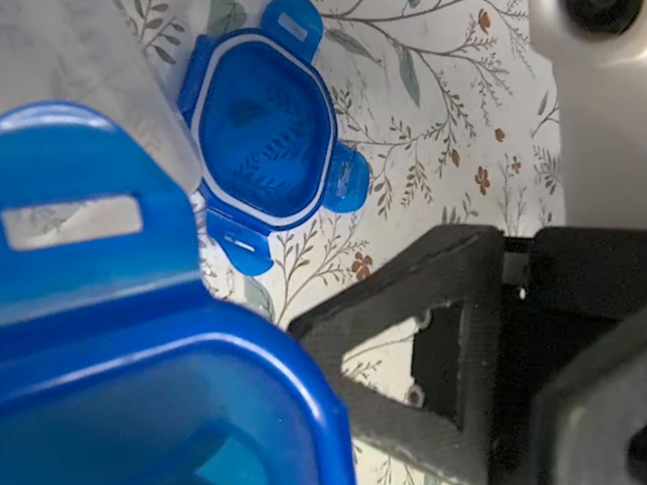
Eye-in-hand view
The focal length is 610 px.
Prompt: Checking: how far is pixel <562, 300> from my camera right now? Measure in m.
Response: 0.147 meters

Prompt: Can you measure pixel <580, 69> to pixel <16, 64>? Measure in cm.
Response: 18.0 centimeters

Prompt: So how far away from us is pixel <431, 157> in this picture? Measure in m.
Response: 0.367 meters

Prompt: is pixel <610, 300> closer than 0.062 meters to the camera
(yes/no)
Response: no

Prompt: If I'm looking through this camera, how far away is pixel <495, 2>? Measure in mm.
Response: 428 millimeters

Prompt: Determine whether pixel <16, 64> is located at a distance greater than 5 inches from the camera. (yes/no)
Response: yes

